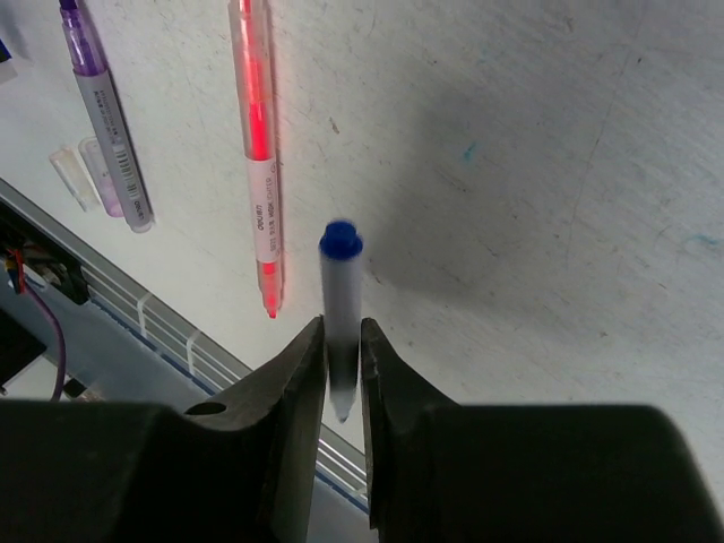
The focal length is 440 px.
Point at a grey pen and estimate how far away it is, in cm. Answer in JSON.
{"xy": [341, 243], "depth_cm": 8.8}
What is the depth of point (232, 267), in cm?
21.1
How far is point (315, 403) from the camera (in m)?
0.106
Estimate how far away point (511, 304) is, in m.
0.136
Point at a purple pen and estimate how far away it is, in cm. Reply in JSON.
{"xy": [86, 55], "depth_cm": 15.2}
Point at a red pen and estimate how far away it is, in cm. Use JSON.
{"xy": [263, 212], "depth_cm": 15.5}
